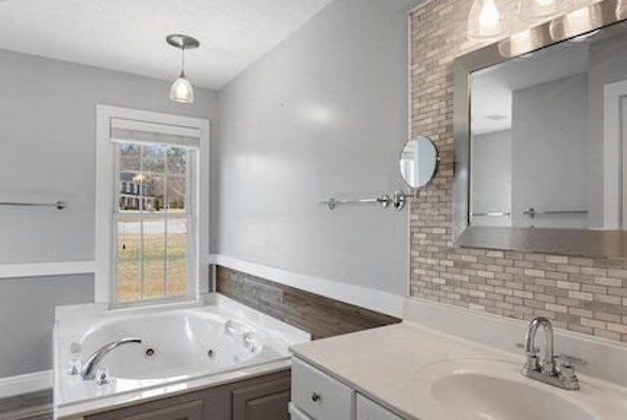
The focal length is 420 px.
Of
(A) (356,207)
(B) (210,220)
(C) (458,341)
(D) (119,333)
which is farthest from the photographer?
(B) (210,220)

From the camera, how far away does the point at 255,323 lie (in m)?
3.22

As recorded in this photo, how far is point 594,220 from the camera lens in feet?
3.77

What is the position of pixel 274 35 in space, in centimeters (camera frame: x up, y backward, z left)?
(117, -294, 24)

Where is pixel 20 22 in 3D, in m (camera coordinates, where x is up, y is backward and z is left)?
(1.17, -2.98, 1.80)

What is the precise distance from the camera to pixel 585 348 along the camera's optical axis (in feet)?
3.72

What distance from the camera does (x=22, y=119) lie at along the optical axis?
3515mm

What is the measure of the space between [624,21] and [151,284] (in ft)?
12.5

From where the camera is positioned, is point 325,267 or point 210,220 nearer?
point 325,267

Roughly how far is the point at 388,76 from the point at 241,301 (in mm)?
2276

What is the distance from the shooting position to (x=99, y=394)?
205 centimetres

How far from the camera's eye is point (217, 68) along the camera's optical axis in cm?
363

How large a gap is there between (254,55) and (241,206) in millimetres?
1192

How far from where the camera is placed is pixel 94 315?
3658 mm

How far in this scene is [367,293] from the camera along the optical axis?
2.07m

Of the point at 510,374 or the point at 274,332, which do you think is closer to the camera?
the point at 510,374

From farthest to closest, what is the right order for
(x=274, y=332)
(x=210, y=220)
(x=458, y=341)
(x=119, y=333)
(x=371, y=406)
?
1. (x=210, y=220)
2. (x=119, y=333)
3. (x=274, y=332)
4. (x=458, y=341)
5. (x=371, y=406)

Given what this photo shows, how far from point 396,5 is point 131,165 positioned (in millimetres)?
2782

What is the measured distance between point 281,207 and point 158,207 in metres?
1.48

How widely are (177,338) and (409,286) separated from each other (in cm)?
239

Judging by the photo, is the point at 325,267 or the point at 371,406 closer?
the point at 371,406

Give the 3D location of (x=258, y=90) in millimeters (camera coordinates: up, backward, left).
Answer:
(915, -3375, 399)

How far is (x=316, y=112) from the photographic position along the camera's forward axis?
102 inches
